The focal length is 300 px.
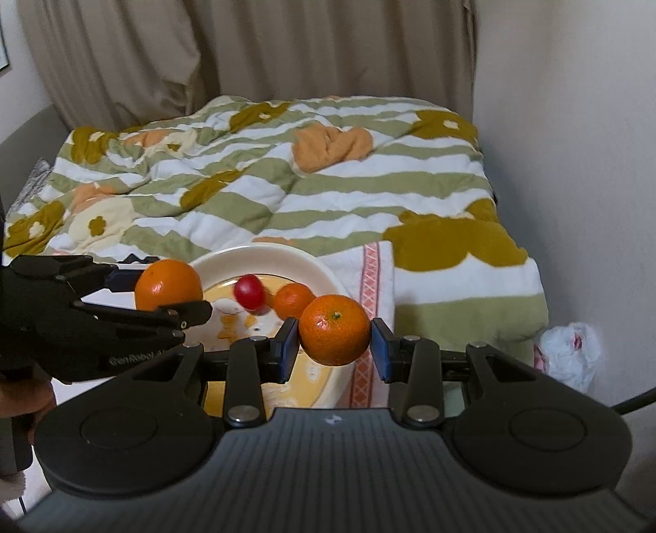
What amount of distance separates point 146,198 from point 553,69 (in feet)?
3.615

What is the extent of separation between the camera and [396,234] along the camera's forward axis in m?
0.491

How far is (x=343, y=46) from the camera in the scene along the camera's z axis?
104.8cm

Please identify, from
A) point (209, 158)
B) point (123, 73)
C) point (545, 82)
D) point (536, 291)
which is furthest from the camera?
point (123, 73)

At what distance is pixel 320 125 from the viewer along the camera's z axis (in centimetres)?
84.9

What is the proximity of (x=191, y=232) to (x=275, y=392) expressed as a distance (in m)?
0.476

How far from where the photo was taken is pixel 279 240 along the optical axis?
56.7 centimetres

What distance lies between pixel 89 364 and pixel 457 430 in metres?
0.164

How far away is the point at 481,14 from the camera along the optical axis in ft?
2.370

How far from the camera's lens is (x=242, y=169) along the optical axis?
0.810 m

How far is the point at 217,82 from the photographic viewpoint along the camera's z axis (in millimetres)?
1174

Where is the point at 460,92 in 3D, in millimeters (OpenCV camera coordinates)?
(518, -641, 1036)

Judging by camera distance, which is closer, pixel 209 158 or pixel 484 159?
pixel 209 158

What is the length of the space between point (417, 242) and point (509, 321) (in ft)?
0.601

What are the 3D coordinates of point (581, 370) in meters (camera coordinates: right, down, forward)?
(0.472, 0.225, 0.403)

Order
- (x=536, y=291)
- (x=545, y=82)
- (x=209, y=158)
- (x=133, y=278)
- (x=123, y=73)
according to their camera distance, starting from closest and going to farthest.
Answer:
(x=133, y=278) < (x=536, y=291) < (x=545, y=82) < (x=209, y=158) < (x=123, y=73)

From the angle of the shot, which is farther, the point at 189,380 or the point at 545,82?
the point at 545,82

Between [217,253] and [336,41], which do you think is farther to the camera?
[336,41]

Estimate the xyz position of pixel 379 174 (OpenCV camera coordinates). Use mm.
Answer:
(113, -186, 719)

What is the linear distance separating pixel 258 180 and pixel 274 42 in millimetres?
808

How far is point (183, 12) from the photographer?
0.827m

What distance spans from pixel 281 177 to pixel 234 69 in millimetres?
815

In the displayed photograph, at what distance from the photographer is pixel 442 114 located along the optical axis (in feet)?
2.977
